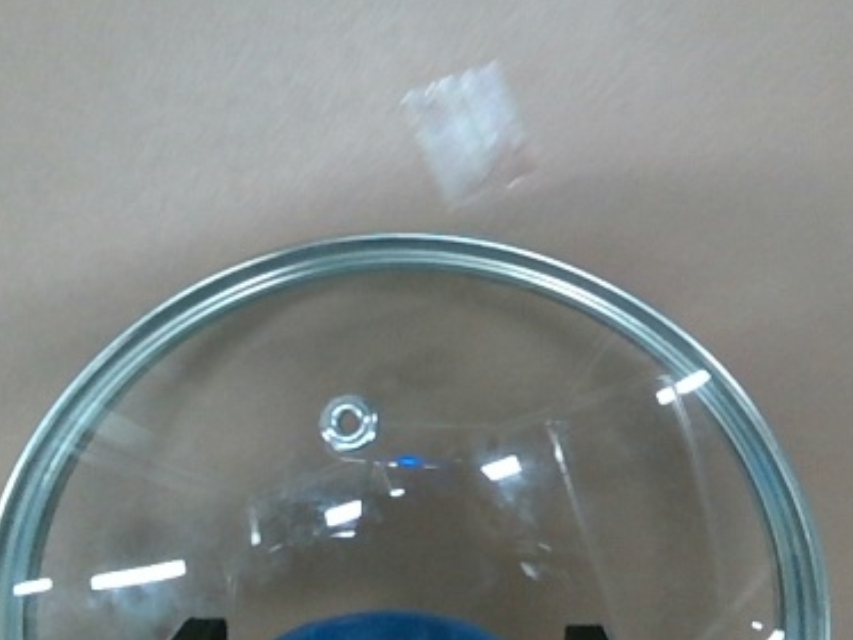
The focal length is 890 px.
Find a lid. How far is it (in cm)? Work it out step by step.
Location: (431, 424)
Opposite edges: (9, 485), (809, 517)
Apparent size = √((809 - 9)² + (517 - 485)²) = 801 px
True size ≈ 14.9 cm
Distance from the camera = focal length · true size / apparent size = 890 · 14.9 / 801 = 16.6 cm
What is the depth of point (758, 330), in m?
0.231
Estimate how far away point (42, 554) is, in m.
0.168
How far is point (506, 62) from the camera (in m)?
0.214
